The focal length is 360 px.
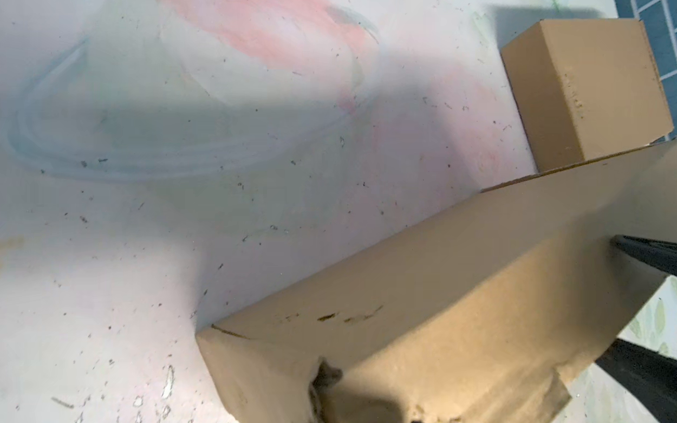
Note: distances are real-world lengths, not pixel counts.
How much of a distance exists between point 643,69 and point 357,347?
629mm

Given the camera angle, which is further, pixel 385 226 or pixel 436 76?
pixel 436 76

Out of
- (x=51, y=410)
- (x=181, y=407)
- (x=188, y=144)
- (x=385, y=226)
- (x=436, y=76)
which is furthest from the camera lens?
(x=436, y=76)

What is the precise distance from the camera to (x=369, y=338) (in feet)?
0.335

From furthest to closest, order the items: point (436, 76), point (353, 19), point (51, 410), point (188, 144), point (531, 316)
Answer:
point (436, 76), point (353, 19), point (188, 144), point (51, 410), point (531, 316)

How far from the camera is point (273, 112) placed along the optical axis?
275 mm

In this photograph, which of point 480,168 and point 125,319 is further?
point 480,168

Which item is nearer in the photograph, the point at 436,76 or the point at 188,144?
the point at 188,144

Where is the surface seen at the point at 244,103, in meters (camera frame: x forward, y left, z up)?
(0.266, 0.066, 0.071)

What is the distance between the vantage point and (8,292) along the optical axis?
0.188 metres

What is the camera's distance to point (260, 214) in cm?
25.5

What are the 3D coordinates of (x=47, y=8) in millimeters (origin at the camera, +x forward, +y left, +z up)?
(223, 165, 107)

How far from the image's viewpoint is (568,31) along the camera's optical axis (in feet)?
1.347

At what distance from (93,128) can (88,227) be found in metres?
0.054

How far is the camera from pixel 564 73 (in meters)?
0.388

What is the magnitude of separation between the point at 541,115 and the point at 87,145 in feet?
1.386

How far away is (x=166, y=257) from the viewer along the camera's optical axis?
22.3 cm

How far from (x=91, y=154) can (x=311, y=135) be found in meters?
0.140

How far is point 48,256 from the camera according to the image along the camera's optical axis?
0.650 ft

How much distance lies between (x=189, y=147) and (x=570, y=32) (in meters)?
0.427

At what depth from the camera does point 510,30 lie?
45.2 centimetres

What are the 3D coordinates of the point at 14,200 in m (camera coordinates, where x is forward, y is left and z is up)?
(0.197, 0.165, 0.005)

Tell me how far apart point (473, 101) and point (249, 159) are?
257 mm
